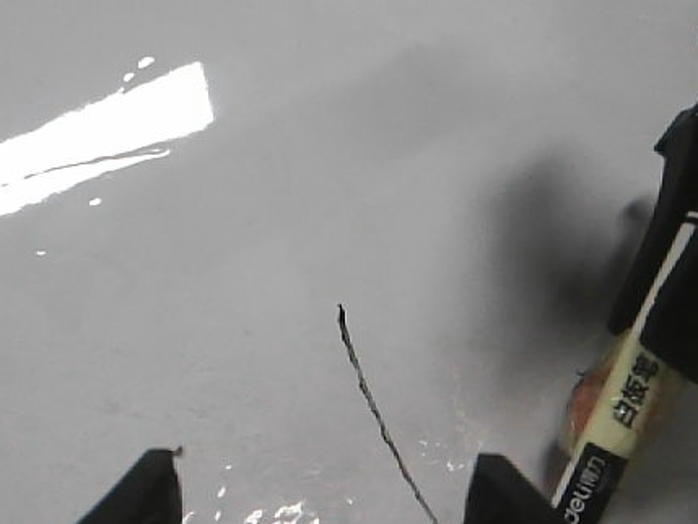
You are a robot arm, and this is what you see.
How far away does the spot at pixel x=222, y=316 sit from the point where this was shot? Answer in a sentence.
The camera is separated from the spot at pixel x=222, y=316 by 0.243m.
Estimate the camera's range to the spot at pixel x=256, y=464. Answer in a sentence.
From the look of it, the spot at pixel x=256, y=464 is 0.230m from the camera.
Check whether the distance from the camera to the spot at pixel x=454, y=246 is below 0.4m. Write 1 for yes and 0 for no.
1
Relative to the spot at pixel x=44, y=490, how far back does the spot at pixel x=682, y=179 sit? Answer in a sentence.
The offset in depth of the spot at pixel x=682, y=179 relative to the spot at pixel x=44, y=490 is 0.056m.
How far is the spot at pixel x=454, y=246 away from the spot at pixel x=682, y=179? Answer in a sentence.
The segment joining the spot at pixel x=454, y=246 and the spot at pixel x=682, y=179 has a length of 0.076m.
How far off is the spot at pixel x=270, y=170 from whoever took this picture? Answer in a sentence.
Seen from the camera, the spot at pixel x=270, y=170 lies at a depth of 0.267m.
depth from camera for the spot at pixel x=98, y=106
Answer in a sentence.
The spot at pixel x=98, y=106 sits 0.251m from the camera.
